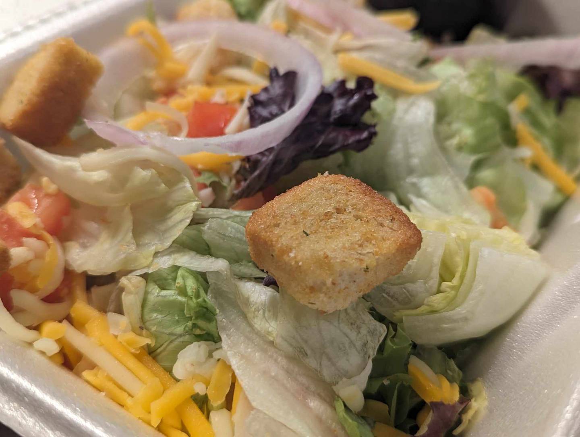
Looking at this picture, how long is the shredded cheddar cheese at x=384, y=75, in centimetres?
Maybe 2.4 centimetres.
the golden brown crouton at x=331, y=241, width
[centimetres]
I'd estimate 2.1 centimetres.
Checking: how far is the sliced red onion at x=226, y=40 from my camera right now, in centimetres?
Somewhere near 15.9 centimetres.
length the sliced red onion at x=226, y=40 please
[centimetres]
Looks like 5.0 centimetres.
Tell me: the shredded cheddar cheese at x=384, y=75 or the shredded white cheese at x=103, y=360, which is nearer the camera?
It's the shredded white cheese.
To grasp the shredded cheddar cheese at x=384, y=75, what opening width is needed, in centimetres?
Maybe 0.3 centimetres.
